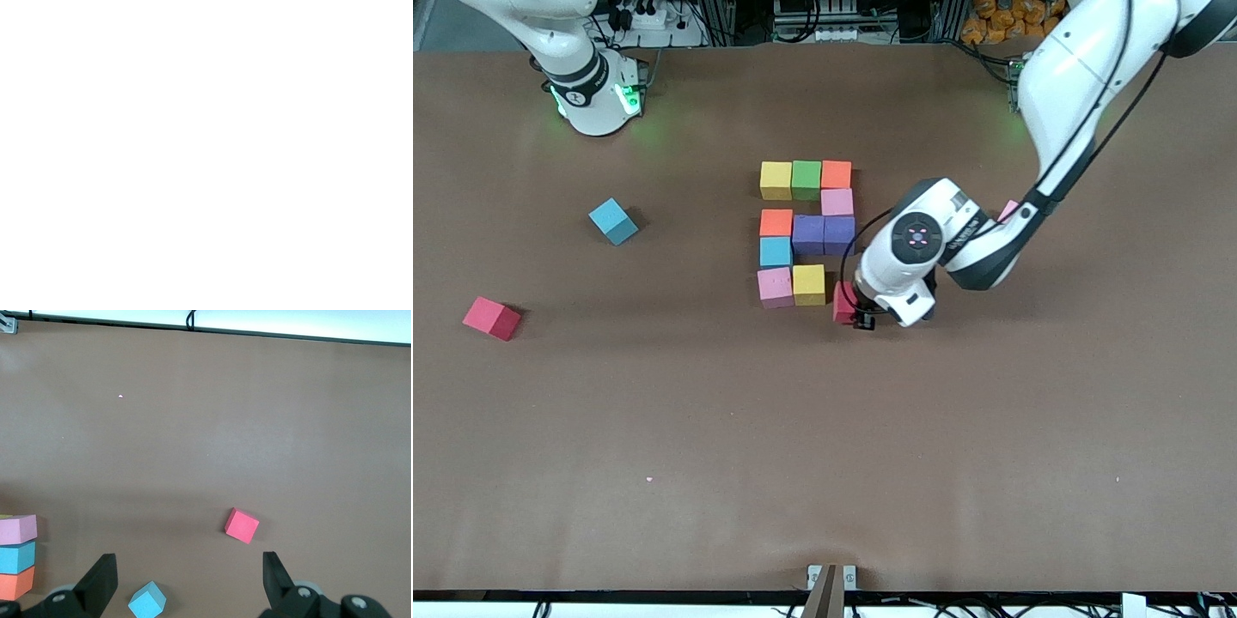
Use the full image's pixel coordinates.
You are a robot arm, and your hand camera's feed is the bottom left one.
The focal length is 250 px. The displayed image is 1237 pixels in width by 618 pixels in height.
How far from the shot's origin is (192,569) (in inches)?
25.12

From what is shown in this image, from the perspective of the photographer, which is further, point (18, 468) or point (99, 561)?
point (18, 468)

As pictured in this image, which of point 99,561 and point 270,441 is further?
point 270,441

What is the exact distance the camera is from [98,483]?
0.65 m

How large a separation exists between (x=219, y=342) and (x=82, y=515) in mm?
575

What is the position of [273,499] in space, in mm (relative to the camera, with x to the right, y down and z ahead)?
(170, 87, 636)

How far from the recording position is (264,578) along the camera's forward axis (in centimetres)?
14.7

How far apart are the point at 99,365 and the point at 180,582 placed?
0.60m

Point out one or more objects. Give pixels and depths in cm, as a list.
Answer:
- loose cyan [148,600]: 57.8 cm

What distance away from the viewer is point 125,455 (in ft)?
2.12

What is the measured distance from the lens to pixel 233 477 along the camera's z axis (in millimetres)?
639

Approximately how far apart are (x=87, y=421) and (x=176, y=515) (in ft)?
1.11

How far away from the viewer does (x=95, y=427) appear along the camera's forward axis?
64.7 centimetres

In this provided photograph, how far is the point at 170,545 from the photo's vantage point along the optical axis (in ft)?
2.10

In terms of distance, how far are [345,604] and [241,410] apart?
0.58 m

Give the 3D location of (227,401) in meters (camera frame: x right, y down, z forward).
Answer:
(0.052, -0.164, 0.642)

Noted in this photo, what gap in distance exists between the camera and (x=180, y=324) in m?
0.64
